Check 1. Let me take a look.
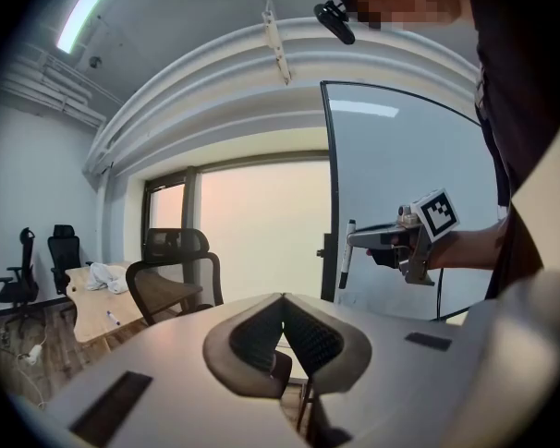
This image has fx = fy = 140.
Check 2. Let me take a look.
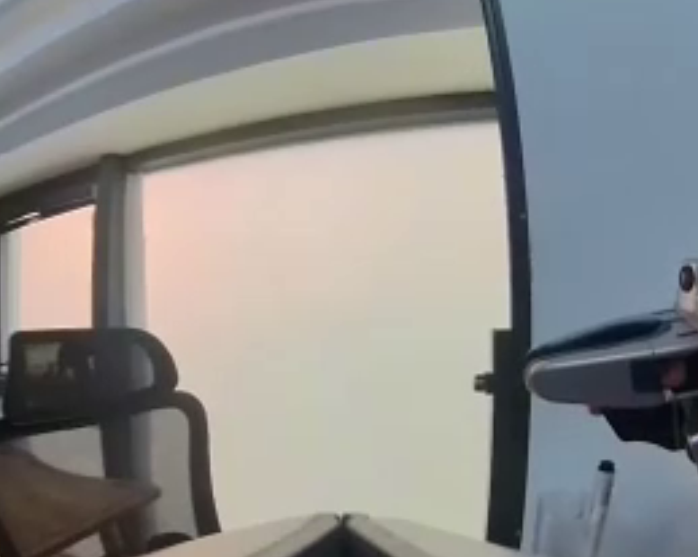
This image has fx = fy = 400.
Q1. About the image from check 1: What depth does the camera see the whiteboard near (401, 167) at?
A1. About 13.1 inches

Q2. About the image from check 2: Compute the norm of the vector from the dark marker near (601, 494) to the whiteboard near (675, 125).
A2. About 16.1 inches

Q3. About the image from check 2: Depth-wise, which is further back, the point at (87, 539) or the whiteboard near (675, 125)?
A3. The point at (87, 539)

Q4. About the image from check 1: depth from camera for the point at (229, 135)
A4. About 34.1 inches

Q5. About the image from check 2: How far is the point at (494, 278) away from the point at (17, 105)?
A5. About 67.2 inches

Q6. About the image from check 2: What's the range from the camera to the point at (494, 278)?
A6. About 42.1 inches

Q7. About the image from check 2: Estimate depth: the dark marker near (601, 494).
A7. About 14.2 inches

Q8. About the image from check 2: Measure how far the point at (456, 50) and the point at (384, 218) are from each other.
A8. About 19.0 inches

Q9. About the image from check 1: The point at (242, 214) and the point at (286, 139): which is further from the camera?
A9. The point at (242, 214)

